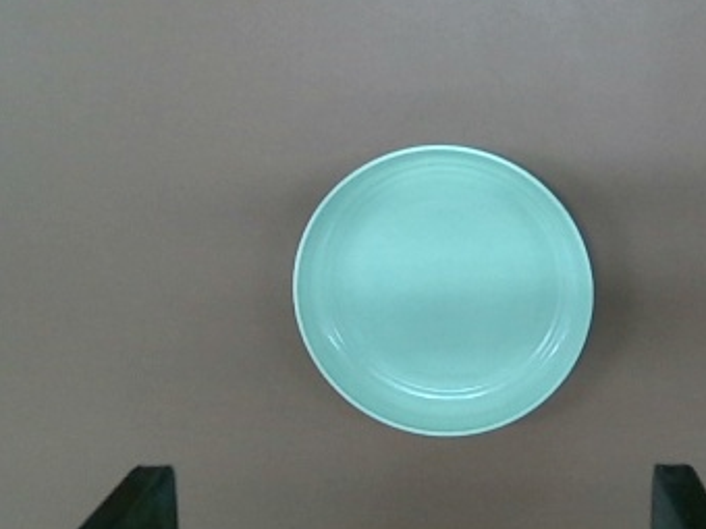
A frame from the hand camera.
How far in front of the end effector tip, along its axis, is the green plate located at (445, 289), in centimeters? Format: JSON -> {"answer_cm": 38.0}
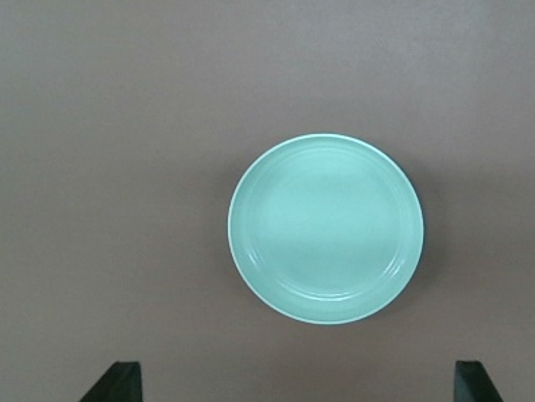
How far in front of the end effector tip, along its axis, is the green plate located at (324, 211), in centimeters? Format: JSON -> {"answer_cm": 38.5}
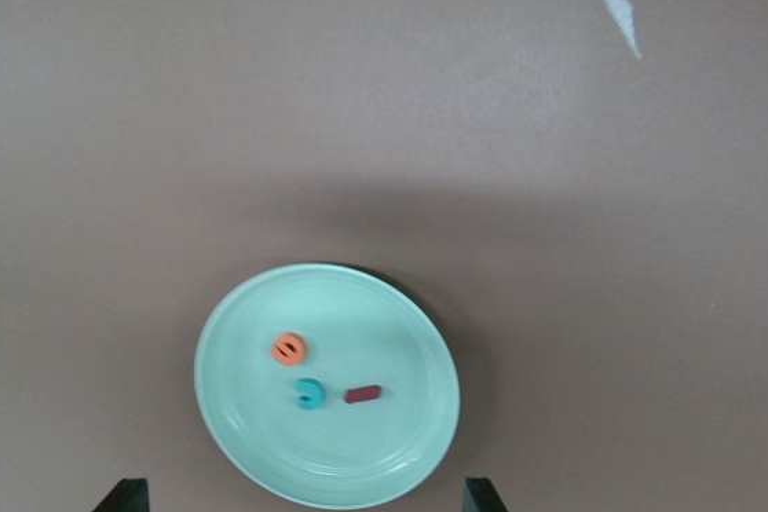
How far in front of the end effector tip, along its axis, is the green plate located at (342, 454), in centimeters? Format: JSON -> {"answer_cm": 25.3}
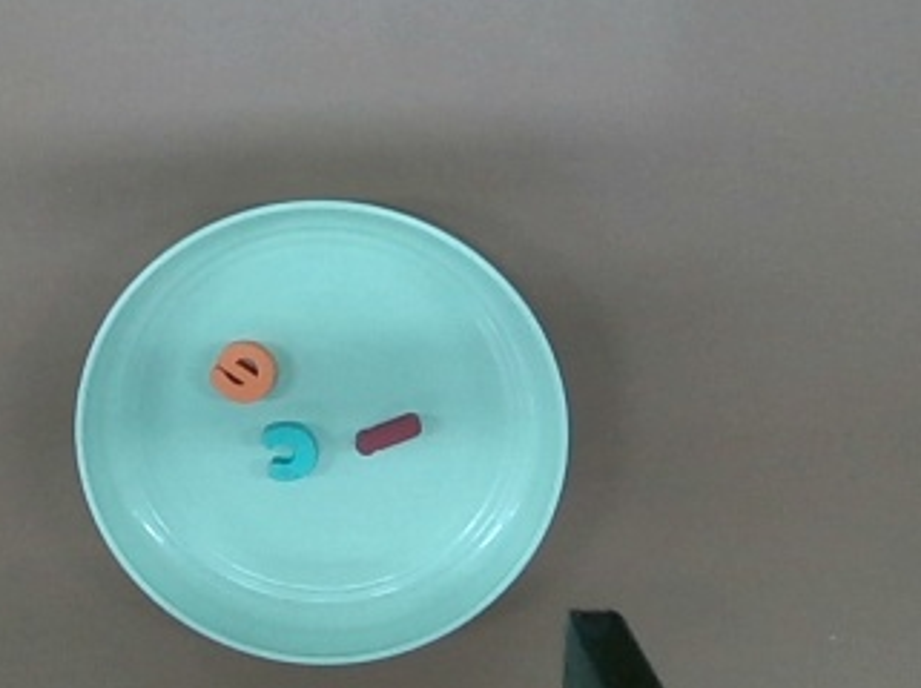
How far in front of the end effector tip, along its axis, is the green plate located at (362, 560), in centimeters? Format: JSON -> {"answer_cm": 30.2}
